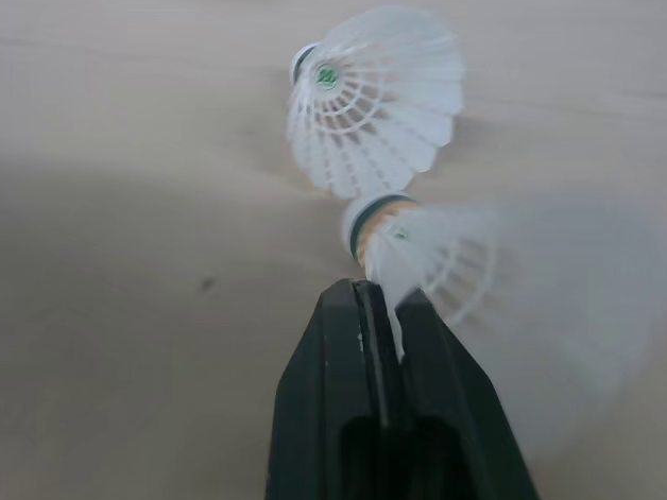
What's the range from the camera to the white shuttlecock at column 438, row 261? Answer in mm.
about 125 millimeters
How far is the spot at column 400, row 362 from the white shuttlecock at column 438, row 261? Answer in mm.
about 66 millimeters
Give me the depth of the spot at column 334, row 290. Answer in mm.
about 83 millimeters
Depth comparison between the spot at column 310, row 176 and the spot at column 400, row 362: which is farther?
the spot at column 310, row 176
